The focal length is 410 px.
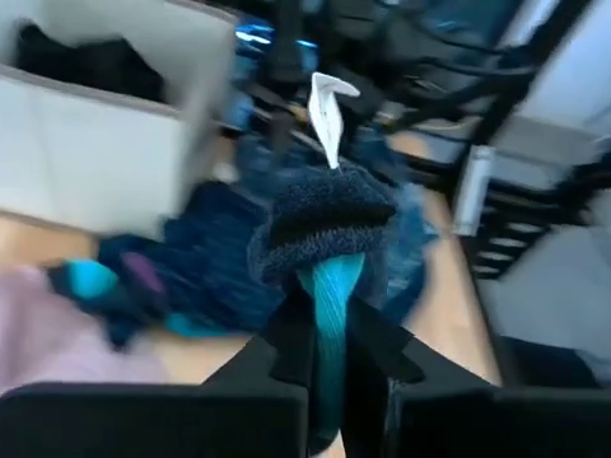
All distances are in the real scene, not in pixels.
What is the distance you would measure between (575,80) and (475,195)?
2.741 metres

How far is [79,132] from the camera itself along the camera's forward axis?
0.395 meters

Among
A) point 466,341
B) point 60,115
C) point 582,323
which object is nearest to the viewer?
point 60,115

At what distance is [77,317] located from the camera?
0.409 meters

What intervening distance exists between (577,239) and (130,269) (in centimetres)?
247.2

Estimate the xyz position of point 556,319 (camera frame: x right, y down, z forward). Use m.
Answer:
(1.045, 0.382, 1.804)

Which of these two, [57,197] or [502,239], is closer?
[57,197]

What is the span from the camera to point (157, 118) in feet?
1.246

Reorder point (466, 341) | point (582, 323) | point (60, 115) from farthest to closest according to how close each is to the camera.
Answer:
point (582, 323) > point (466, 341) > point (60, 115)

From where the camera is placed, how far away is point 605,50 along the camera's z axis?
2743mm

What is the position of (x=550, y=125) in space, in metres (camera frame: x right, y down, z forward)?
(1.824, -0.776, 3.245)

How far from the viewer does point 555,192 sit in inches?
32.77

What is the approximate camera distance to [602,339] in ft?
5.914

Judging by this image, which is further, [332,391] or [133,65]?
[133,65]

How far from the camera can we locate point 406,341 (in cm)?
7.2

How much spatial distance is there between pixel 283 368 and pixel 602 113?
3.698 metres

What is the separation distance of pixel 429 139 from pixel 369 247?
2.962 feet

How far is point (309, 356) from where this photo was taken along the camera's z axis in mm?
68

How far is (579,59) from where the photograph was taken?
109.82 inches

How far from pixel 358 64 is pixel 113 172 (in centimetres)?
28.7

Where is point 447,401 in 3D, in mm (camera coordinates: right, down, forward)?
(14, 18, 43)

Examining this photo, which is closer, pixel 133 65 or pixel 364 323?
pixel 364 323

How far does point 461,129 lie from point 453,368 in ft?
2.519
